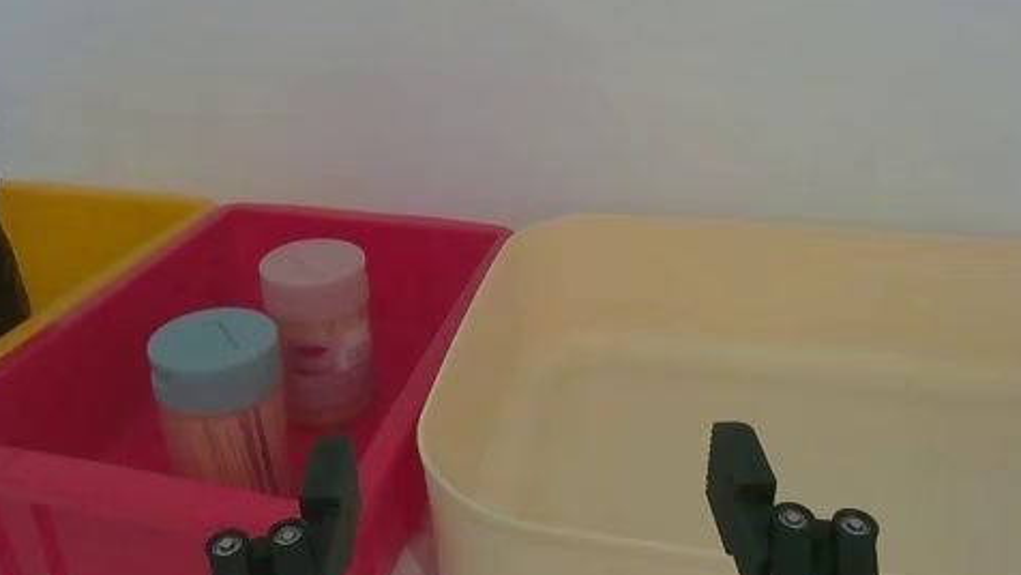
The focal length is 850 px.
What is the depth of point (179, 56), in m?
0.51
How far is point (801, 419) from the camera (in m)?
0.39
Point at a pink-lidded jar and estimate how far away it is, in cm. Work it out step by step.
Pixel: (314, 279)
Edge pixels: (310, 241), (330, 422)
Apparent size = sqrt((330 - 310)^2 + (422 - 241)^2) = 182 px
True size: about 8.2 cm
Depth = focal length * true size / apparent size = 850 * 8.2 / 182 = 38.3 cm
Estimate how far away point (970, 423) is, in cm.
37.7
